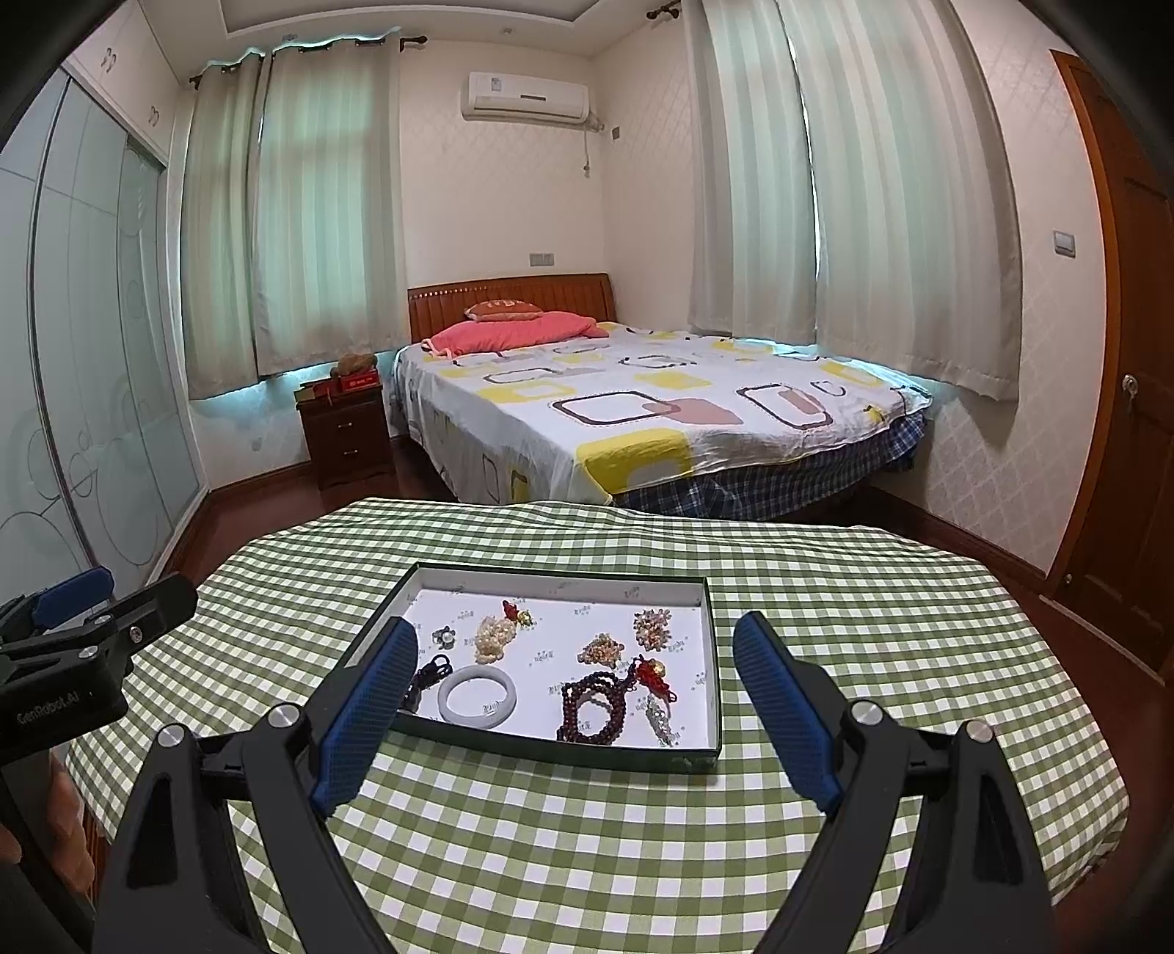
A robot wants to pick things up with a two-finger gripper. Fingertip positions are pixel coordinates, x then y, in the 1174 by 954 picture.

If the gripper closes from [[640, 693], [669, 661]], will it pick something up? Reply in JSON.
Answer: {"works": true}

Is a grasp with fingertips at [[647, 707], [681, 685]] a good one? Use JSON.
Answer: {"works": true}

